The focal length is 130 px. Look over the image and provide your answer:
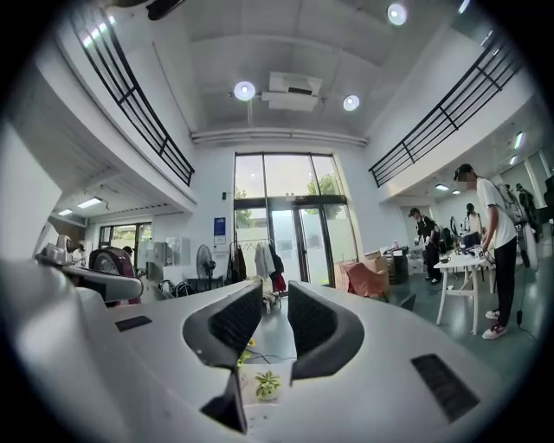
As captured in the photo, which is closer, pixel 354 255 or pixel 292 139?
pixel 354 255

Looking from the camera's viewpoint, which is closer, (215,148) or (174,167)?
(174,167)

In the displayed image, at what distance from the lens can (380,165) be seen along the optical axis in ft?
11.86

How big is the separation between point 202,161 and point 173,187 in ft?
5.71

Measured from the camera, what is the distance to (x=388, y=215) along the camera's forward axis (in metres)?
3.65

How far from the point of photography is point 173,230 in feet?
9.57

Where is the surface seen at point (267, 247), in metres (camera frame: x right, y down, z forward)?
(-0.201, 0.626, 2.875)

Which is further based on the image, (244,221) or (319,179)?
(319,179)

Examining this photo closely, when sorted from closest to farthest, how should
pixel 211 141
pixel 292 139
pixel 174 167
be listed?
pixel 174 167 < pixel 211 141 < pixel 292 139

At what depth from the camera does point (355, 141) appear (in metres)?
4.04

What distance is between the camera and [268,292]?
2.74m

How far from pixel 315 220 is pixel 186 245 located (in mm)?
3486

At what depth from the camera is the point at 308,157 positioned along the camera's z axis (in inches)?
170.78

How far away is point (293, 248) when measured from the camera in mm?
3443

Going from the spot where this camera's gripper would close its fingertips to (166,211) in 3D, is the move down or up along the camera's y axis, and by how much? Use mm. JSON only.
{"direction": "up", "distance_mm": 256}

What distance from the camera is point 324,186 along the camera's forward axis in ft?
13.39

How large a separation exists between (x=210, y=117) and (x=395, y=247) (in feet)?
22.64

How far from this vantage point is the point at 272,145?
394.4 centimetres

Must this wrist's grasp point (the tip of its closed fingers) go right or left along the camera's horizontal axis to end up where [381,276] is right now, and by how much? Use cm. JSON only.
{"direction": "right", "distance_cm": 180.8}

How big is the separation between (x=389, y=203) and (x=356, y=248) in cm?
217.4

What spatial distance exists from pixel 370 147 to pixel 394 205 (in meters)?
2.31

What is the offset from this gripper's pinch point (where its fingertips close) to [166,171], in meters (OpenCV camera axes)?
(-1.998, -0.913, 1.782)

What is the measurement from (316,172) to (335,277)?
330.8 cm

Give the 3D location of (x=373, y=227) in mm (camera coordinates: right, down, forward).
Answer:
(2975, 252, 3500)

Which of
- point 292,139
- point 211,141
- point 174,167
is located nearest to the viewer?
point 174,167

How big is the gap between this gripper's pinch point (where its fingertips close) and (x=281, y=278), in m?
2.99

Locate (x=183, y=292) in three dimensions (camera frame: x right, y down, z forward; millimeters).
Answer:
(-1161, 914, 1307)
